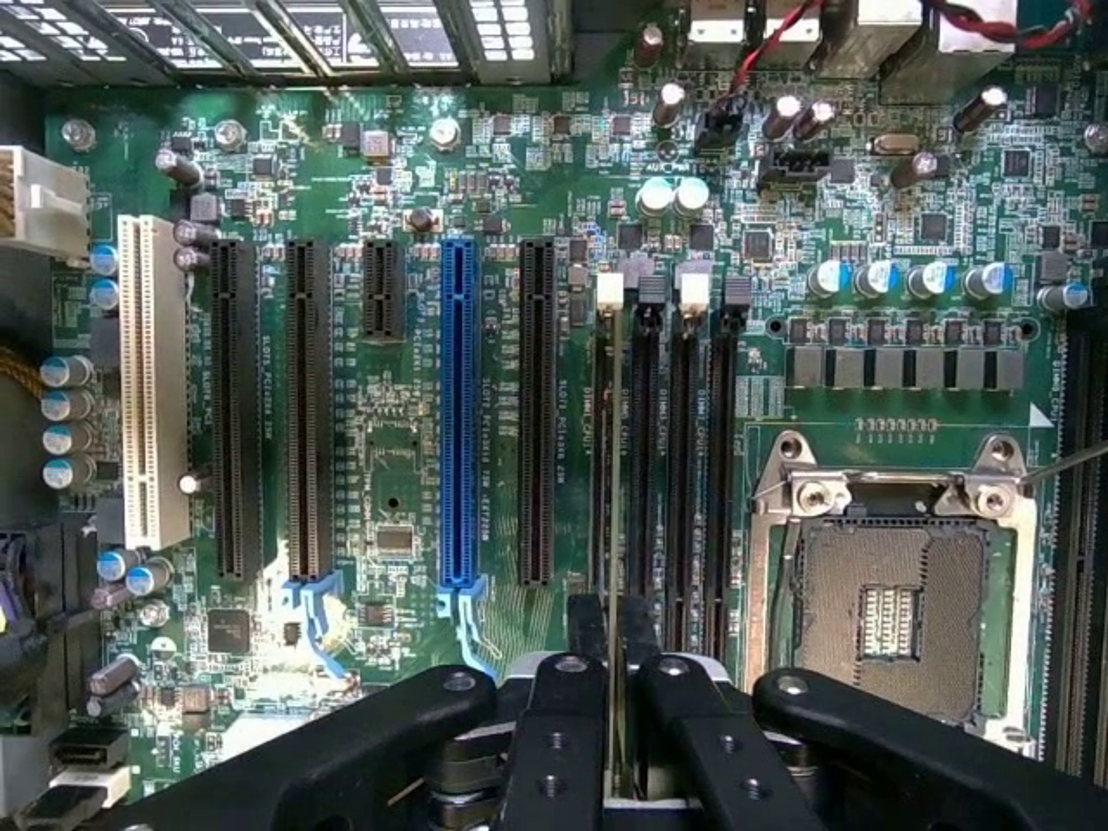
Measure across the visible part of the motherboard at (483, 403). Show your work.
Real size ~ 26.8 cm
Endpoints: (58, 422), (1063, 378)
Size in the image = sqrt((1063 - 58)**2 + (422 - 378)**2) = 1006 px
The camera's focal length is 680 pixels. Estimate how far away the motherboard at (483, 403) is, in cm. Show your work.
Depth = focal length * real size / size in the image = 680 * 26.8 / 1006 = 18.1 cm
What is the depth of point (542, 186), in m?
0.179
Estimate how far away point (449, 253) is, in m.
0.172
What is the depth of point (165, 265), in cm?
17.2
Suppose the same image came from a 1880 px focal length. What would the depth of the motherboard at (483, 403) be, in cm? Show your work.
Depth = focal length * real size / size in the image = 1880 * 26.8 / 1006 = 50.1 cm
